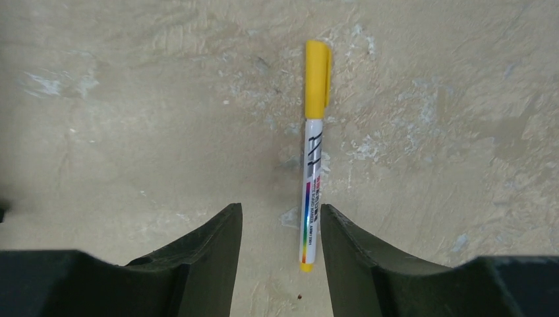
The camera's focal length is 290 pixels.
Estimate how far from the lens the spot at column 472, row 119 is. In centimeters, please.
17.8 centimeters.
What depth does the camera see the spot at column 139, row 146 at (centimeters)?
17.0 centimeters.
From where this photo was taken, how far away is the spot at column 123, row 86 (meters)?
0.161 meters.
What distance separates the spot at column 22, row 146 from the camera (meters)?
0.166 meters.
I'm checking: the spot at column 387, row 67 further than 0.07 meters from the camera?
Yes.
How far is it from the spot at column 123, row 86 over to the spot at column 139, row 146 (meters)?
0.035 meters.
